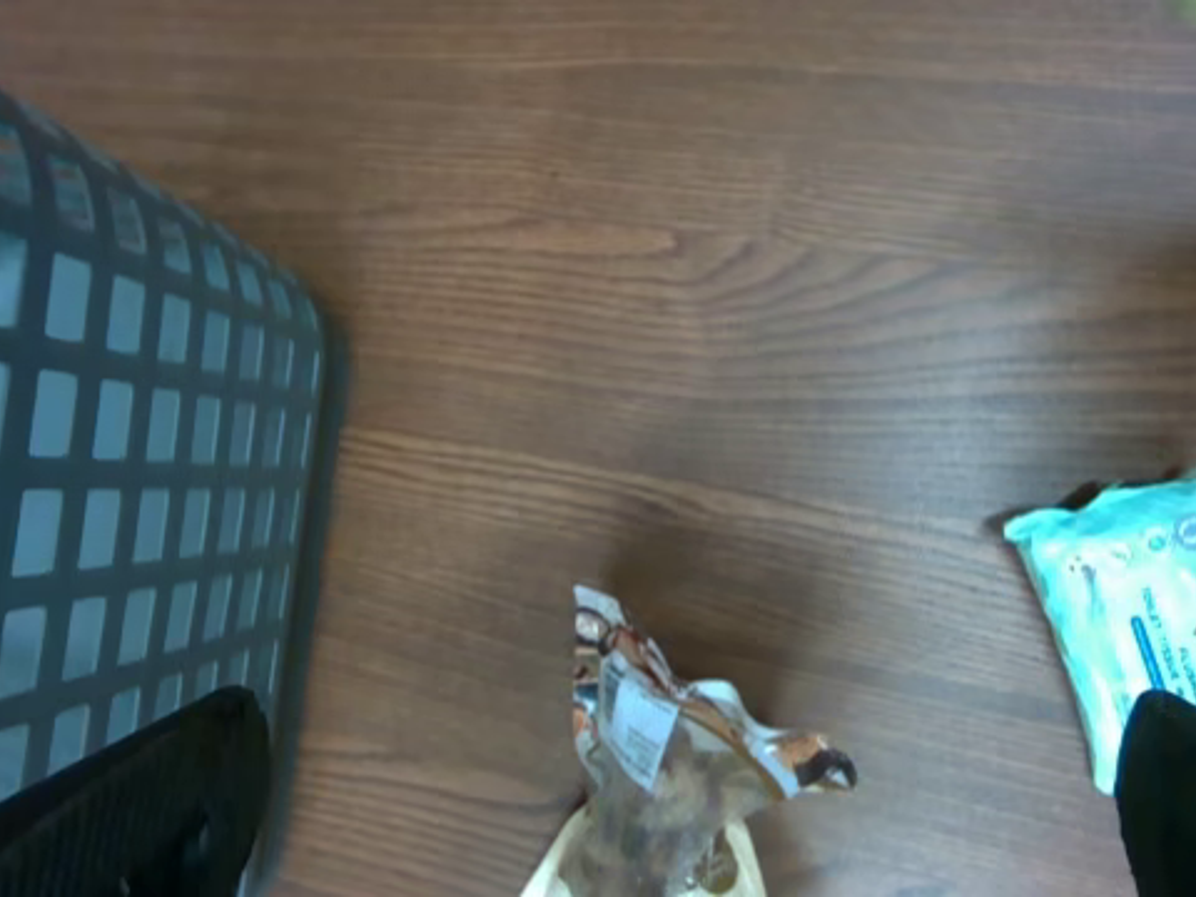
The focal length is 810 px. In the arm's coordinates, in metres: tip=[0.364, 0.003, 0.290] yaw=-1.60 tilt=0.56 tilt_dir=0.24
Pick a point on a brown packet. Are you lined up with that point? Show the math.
Brown packet: at (691, 768)
Going straight down, the gripper lands at: (780, 575)
Error right in the image ≈ -0.031 m
Error up in the image ≈ -0.069 m
Image right, in the arm's axes = (cos(yaw), sin(yaw)) = (cos(-1.60), sin(-1.60)) = (-0.029, -1.000)
Image up, in the arm's axes = (-sin(yaw), cos(yaw)) = (1.000, -0.029)
Move = error right × image right + error up × image up = -0.031 × (-0.029, -1.000) + (-0.069) × (1.000, -0.029) = (-0.068, 0.033) m
Goal = tip + move = (0.364, 0.003) + (-0.068, 0.033) = (0.296, 0.036) m
Length of the move = √((-0.068)² + 0.033²) = 0.076 m
Lined up (within 0.02 m)? 0.076 ≥ 0.02, so no
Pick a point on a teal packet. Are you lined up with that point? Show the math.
Teal packet: at (1122, 559)
Going straight down, the gripper lands at: (780, 575)
Error right in the image ≈ 0.139 m
Error up in the image ≈ 0.011 m
Image right, in the arm's axes = (cos(yaw), sin(yaw)) = (cos(-1.60), sin(-1.60)) = (-0.029, -1.000)
Image up, in the arm's axes = (-sin(yaw), cos(yaw)) = (1.000, -0.029)
Move = error right × image right + error up × image up = 0.139 × (-0.029, -1.000) + 0.011 × (1.000, -0.029) = (0.007, -0.139) m
Goal = tip + move = (0.364, 0.003) + (0.007, -0.139) = (0.371, -0.136) m
Length of the move = √(0.007² + (-0.139)²) = 0.139 m
Lined up (within 0.02 m)? 0.139 ≥ 0.02, so no
